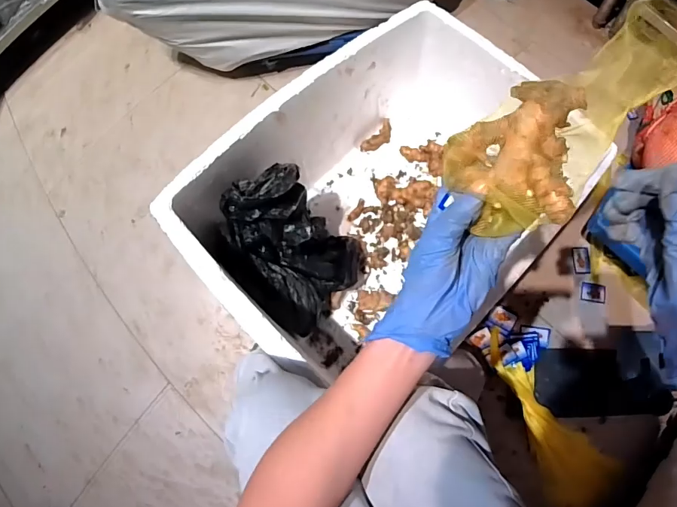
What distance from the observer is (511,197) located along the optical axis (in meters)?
0.299

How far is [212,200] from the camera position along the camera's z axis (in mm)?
698

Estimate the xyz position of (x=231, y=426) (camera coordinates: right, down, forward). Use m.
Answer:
(-0.104, 0.154, 0.395)

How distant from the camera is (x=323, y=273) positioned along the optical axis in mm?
796

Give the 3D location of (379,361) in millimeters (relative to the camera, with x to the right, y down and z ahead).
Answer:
(28, 80, 338)

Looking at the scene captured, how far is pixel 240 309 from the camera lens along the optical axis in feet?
1.898

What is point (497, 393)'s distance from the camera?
0.798m

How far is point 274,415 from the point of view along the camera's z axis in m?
0.376

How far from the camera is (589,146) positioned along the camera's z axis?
0.277 meters

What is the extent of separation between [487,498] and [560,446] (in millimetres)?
469

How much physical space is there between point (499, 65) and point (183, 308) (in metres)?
0.742

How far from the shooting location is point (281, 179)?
0.671m

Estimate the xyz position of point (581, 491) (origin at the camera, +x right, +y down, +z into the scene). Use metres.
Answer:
(0.421, 0.452, 0.687)

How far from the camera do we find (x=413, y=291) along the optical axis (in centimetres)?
33.5

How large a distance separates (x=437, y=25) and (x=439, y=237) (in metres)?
0.613
